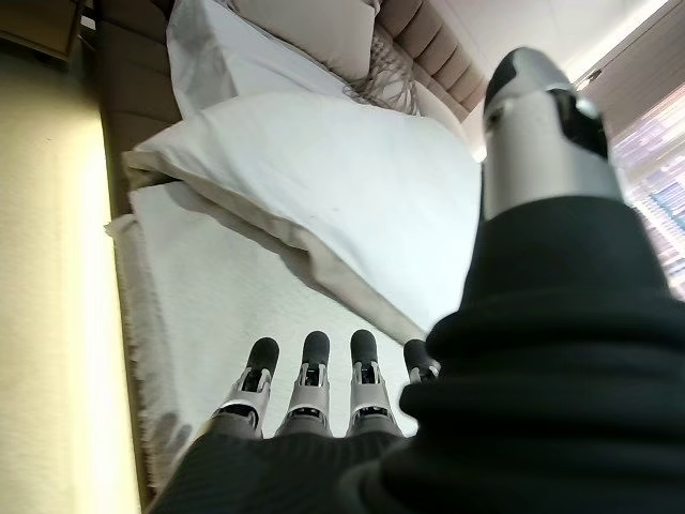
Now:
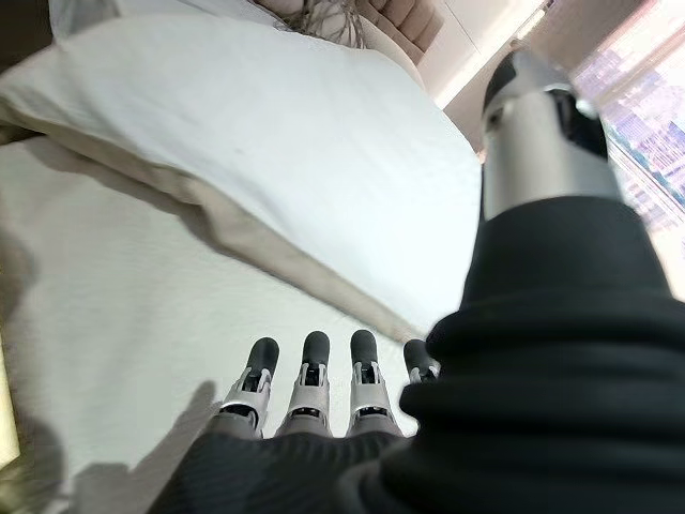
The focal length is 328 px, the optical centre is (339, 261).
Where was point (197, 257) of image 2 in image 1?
[293, 289]
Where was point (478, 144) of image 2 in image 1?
hidden
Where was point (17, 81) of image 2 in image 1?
[173, 141]
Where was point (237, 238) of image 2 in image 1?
[329, 278]
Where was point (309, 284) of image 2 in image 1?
[379, 321]
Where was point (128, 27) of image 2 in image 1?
[251, 103]
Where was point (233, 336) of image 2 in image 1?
hidden
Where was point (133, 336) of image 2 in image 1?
[239, 348]
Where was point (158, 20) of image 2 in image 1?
[272, 98]
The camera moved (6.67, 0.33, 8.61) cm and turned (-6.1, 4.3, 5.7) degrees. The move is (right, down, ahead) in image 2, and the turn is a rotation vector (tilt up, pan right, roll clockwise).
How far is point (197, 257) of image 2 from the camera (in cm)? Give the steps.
Same point in image 1: (293, 289)
Lens distortion: small
With the camera's turn undone = (293, 289) rotated by (6.1, -4.3, -5.7) degrees = (269, 260)
Disparity in x = 269 - 197 = 72 px
Pixels from centre = 269 - 339 = -70 px
Depth = (focal length · move right - pixels from centre · move ahead) / disparity = (328 · 6.67 - (-70) · 8.61) / 72 = (2187.76 - (-602.7)) / 72 = 2790.46 / 72 = 38.8 cm
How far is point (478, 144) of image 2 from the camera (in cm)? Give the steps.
Same point in image 1: hidden, so can't triangulate
Estimated depth ≈ 311.7 cm
